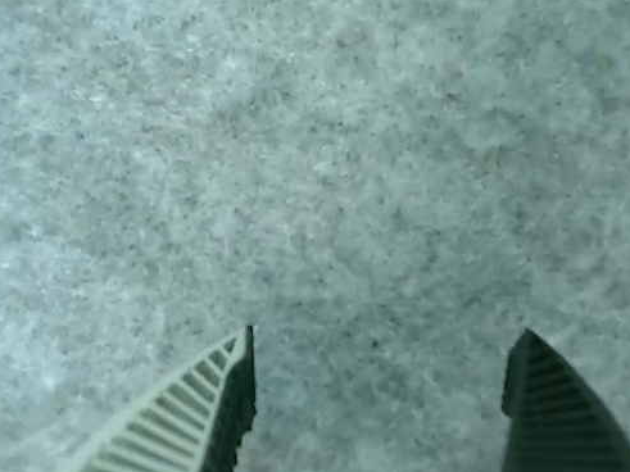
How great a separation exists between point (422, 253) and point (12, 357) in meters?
0.097

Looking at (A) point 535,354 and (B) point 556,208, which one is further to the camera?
(B) point 556,208

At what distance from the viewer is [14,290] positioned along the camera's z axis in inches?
5.10

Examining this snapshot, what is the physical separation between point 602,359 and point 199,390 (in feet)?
0.333

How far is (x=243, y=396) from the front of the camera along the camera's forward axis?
109 mm

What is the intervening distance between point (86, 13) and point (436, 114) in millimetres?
83

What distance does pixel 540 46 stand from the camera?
0.141 metres

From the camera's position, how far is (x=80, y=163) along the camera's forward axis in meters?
0.130

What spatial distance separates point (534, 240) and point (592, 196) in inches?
0.72

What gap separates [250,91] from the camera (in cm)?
13.4

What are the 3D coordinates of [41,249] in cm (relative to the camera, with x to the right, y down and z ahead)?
(-6.1, 0.3, 13.0)

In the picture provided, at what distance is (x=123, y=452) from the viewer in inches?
3.42

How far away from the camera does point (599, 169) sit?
143mm

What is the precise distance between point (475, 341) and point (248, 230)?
0.061 m

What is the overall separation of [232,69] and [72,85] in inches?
1.40

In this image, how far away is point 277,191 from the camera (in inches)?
5.31

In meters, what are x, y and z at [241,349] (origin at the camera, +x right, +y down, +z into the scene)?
(-0.014, 0.022, 0.112)

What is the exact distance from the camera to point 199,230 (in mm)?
133

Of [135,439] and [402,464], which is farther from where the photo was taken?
[402,464]

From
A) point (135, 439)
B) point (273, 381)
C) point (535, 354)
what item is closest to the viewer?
point (135, 439)

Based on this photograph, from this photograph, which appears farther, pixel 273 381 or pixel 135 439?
pixel 273 381

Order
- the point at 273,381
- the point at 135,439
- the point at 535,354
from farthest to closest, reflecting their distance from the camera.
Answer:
the point at 273,381 → the point at 535,354 → the point at 135,439

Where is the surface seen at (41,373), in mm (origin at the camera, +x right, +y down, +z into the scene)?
(-61, 31, 130)
